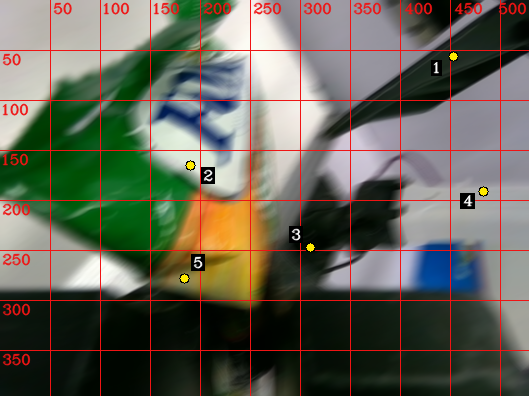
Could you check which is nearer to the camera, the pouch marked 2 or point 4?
pouch marked 2
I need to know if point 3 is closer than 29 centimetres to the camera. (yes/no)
no
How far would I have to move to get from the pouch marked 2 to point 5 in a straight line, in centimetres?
2.3
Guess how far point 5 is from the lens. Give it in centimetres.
6.7
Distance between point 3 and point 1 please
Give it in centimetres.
37.5
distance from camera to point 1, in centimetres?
13.0
